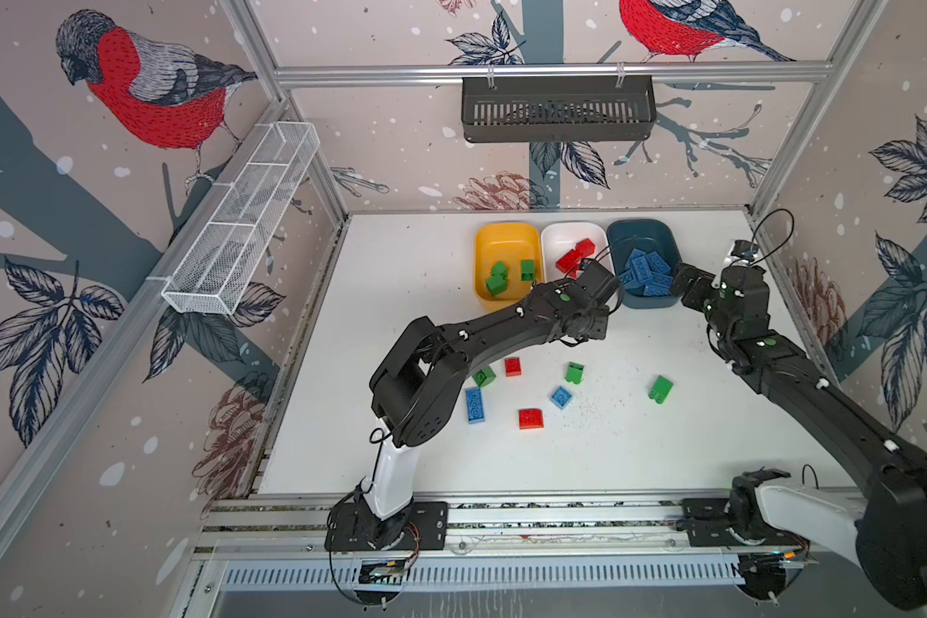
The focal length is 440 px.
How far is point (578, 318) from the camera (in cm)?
65.0
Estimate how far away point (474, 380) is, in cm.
90.9
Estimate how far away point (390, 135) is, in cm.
109.3
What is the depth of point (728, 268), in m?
0.67
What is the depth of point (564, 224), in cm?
110.8
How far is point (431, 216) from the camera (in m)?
1.26
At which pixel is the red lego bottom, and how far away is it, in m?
(530, 417), 0.849 m
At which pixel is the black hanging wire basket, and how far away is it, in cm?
(616, 114), 107.8 cm
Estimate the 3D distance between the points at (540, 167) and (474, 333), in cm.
72.9
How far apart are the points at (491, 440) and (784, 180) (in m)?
0.98
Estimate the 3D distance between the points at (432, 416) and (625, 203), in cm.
92.7
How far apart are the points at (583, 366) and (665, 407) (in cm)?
18.0
